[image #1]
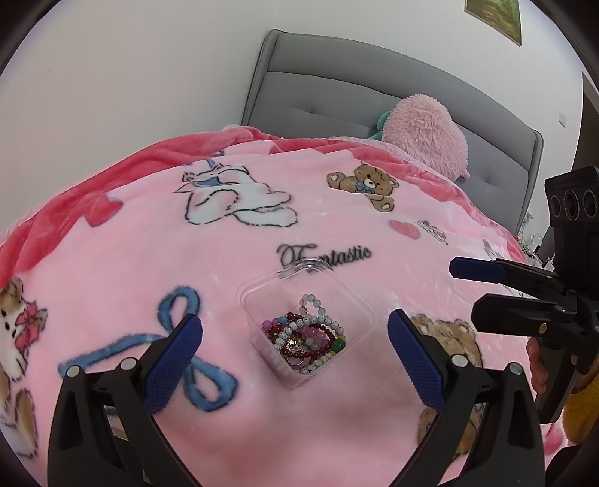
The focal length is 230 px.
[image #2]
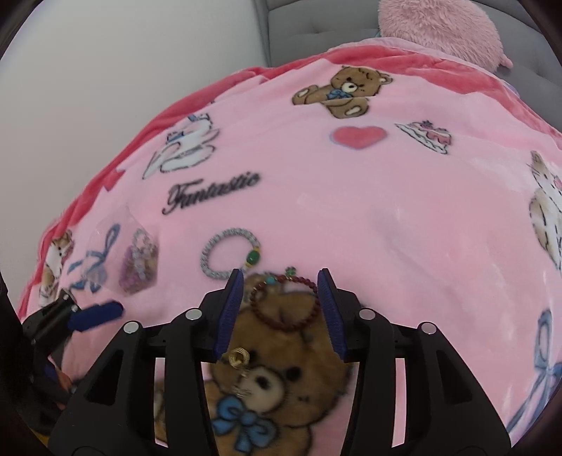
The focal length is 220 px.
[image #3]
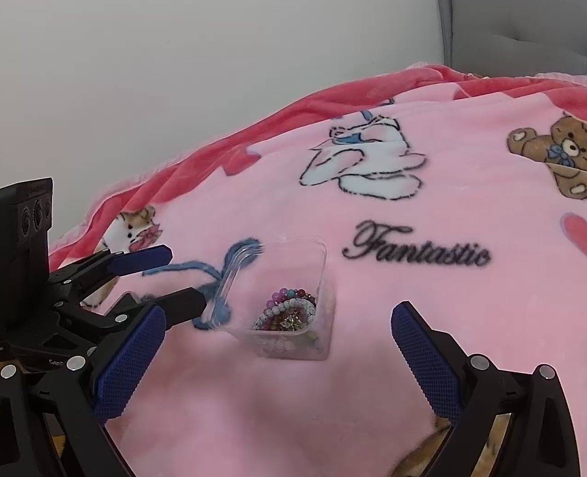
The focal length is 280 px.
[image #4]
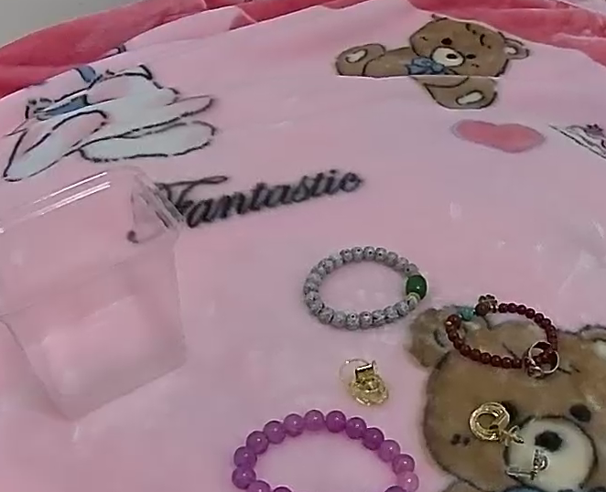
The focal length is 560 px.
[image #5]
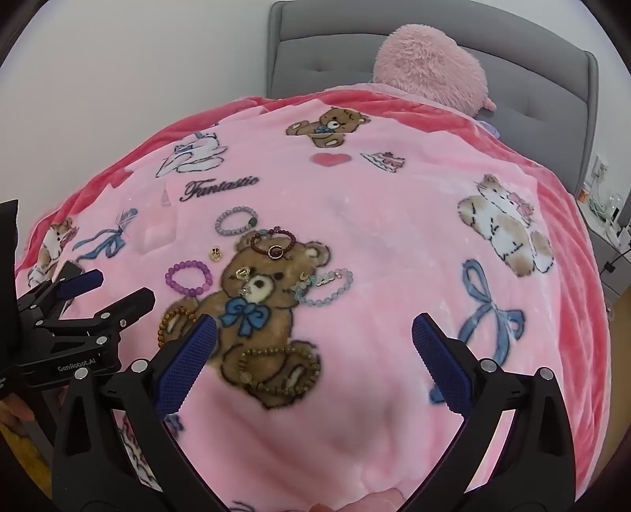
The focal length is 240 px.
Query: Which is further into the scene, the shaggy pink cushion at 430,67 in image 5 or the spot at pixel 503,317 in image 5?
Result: the shaggy pink cushion at 430,67 in image 5
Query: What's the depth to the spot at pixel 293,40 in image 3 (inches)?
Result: 25.3 inches
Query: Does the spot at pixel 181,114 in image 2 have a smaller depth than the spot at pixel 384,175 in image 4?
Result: nope
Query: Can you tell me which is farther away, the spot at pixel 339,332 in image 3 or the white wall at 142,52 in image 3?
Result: the white wall at 142,52 in image 3
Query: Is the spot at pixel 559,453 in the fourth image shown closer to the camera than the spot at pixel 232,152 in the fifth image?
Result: yep
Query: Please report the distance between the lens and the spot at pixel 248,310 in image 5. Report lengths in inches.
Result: 10.2 inches
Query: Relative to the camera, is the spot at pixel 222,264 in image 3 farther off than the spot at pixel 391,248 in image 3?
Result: yep
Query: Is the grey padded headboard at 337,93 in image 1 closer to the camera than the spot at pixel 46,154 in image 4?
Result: nope
